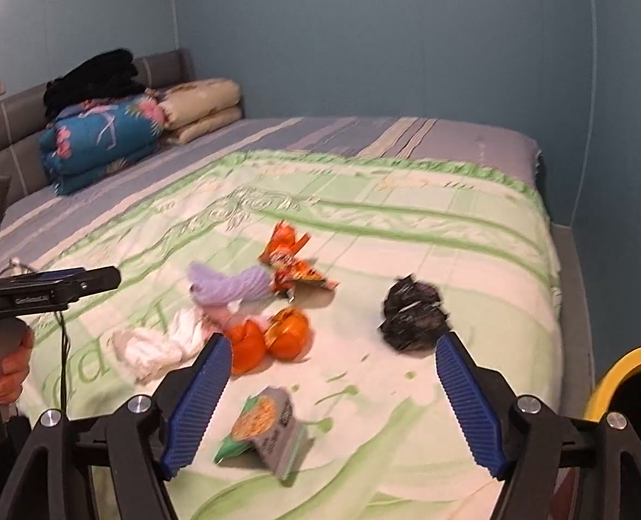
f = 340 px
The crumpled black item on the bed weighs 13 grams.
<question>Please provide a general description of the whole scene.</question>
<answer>A bed with a green and white patterned cover stands against blue walls, with folded bedding stacked near its headboard. Several small items, including crumpled wrappers and round orange items, lie on the cover. A gripper with blue pads is visible in the foreground, and part of a yellow-rimmed container appears at the right edge.</answer>
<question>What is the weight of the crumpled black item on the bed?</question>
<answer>13 grams.</answer>
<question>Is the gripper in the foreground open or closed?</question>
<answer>It is open.</answer>
<question>How far would I have to move to get from the bed near (445, 243) to the green packet near (262, 426) in a straight line?</question>
<answer>371 millimetres</answer>
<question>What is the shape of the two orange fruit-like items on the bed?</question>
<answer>Roughly round.</answer>
